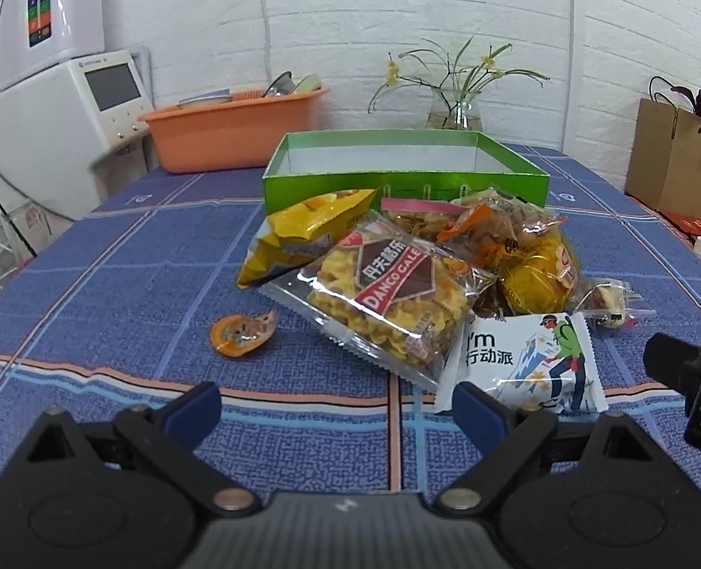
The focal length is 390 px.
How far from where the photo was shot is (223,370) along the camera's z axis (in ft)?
0.756

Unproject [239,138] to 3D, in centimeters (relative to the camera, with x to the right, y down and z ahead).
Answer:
(-17.3, -22.8, 55.7)

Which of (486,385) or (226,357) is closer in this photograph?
(486,385)

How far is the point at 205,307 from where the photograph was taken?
0.285 meters

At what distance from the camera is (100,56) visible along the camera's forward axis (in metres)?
0.564

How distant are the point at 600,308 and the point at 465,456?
14.9 cm

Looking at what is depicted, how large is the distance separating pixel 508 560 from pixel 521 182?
1.149 ft

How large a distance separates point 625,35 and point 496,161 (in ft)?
2.022

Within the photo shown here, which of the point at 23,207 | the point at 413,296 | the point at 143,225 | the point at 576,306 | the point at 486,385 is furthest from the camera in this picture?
the point at 23,207

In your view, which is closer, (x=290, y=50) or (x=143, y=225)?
(x=143, y=225)

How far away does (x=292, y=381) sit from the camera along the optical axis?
223 mm

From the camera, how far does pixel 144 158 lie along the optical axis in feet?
2.647

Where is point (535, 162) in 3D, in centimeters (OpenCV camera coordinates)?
(34.2, -22.7, 63.5)

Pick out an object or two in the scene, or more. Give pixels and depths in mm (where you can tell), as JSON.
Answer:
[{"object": "small orange jelly cup", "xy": [243, 334], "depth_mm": 238}, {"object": "orange basin", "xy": [233, 127], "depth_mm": 542}, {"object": "empty green box", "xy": [404, 183], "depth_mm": 338}, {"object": "clear waffle packet", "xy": [384, 300]}, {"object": "hiker drawing", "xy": [566, 346], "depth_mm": 196}, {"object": "yellow chip bag", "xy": [305, 227], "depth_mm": 246}]

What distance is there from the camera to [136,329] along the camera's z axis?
263 millimetres

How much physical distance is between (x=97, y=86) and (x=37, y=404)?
2.169ft

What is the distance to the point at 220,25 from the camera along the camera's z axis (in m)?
0.660

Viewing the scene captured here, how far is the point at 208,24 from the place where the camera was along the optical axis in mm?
656
